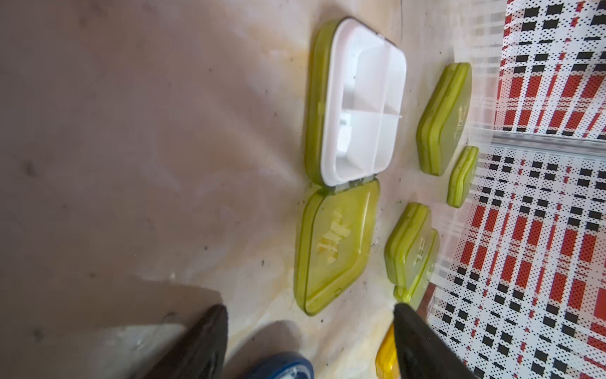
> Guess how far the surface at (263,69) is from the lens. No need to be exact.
86mm
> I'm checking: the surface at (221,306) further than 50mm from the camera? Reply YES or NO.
YES
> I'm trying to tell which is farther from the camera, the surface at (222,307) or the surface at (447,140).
the surface at (447,140)
